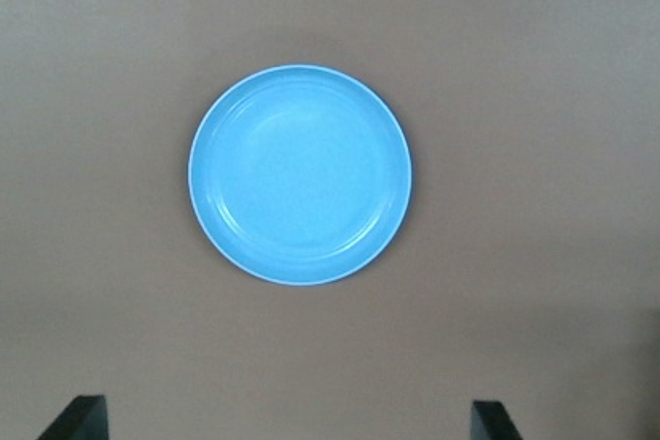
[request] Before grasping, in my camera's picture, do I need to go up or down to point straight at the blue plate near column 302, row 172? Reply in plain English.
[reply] Shift up.
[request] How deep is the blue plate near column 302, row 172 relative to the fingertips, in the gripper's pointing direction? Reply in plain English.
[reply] Around 41.2 cm to go.
